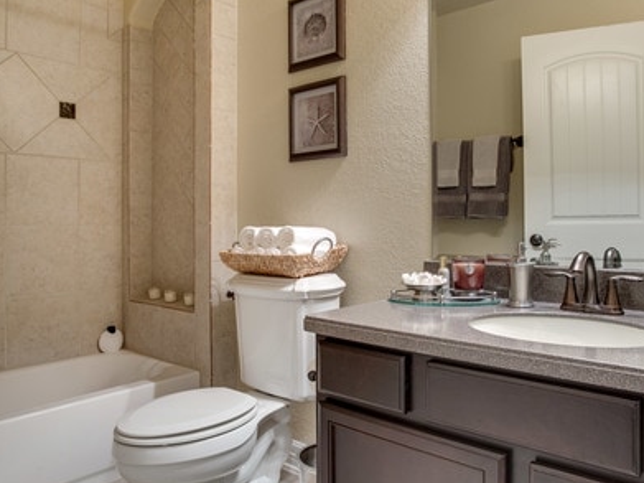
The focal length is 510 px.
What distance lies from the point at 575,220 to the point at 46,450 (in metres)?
2.06

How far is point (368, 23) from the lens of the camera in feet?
6.39

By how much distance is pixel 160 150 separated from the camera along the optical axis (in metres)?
2.99

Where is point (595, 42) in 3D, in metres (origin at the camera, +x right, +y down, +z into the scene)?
(0.78, -0.57, 1.41)

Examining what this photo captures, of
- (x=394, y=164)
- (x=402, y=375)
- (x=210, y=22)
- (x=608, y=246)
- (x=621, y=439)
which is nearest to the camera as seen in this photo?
(x=621, y=439)

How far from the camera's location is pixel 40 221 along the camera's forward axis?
274 centimetres

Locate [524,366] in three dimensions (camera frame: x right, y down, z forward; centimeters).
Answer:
(37, 23, 90)

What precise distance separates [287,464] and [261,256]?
0.96 metres

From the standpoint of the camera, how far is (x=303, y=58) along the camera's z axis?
7.10ft

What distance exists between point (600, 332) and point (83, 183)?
8.71 ft

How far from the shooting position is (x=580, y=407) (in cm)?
84

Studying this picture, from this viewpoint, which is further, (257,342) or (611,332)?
(257,342)

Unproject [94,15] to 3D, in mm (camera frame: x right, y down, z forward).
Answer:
(-1233, -1234, 2951)

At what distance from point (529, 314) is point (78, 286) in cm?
242

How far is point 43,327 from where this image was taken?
8.98 feet

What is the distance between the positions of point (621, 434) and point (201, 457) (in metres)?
1.22

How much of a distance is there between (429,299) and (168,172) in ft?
6.35

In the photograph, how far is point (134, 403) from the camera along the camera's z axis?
227 cm

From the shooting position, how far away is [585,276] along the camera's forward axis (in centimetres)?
132

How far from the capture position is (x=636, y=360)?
0.81 metres

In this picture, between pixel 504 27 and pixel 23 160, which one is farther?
pixel 23 160

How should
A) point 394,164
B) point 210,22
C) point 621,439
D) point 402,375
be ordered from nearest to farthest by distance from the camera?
point 621,439 < point 402,375 < point 394,164 < point 210,22

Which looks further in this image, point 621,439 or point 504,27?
point 504,27
